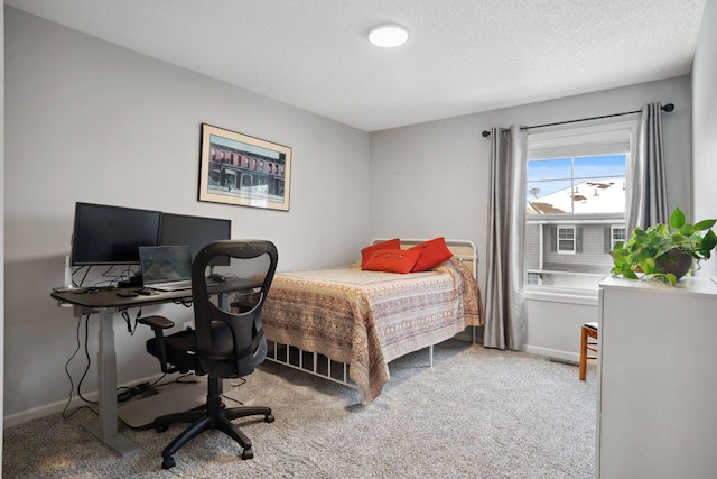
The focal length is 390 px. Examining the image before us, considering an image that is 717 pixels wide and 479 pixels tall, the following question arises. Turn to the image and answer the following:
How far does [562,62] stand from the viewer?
2.91 m

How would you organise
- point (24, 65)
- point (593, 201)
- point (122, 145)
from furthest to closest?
point (593, 201)
point (122, 145)
point (24, 65)

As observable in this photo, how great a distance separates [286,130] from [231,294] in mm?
2008

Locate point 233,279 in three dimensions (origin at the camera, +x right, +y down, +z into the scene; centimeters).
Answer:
(-70, 23, 221)

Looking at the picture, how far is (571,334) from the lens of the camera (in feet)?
11.8

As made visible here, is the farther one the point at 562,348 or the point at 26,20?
the point at 562,348

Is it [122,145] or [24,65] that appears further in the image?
[122,145]

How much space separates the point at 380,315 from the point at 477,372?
115 cm

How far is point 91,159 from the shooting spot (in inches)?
102

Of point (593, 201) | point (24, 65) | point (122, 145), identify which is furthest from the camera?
point (593, 201)

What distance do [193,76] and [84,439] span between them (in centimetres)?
259

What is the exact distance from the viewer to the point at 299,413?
2.45 m

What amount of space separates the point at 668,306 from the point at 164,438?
7.90ft

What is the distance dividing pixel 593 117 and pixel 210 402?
3739mm

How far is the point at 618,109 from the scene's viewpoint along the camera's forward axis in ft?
11.1

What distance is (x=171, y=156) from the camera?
9.86 feet

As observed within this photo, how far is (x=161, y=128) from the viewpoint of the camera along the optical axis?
2.94 m

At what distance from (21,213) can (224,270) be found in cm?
128

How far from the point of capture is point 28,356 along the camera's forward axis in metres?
2.34

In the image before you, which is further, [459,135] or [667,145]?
[459,135]

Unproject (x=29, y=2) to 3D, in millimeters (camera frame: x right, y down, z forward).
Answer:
(-1873, -1347, 2244)

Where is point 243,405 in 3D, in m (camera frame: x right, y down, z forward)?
(-0.74, 1.07, 2.54)

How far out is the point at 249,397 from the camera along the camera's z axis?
265 cm
